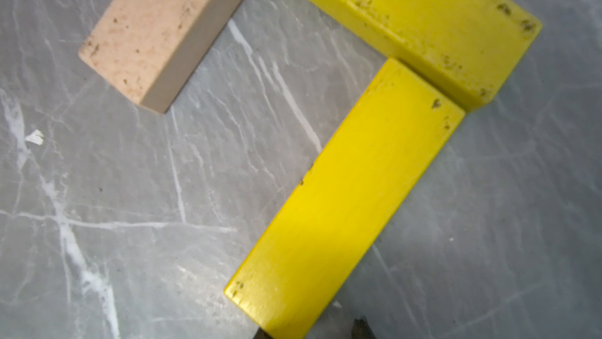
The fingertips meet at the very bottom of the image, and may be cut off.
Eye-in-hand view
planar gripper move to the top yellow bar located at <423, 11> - right 0.035 metres, up 0.096 metres
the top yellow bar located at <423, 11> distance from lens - 0.086 metres
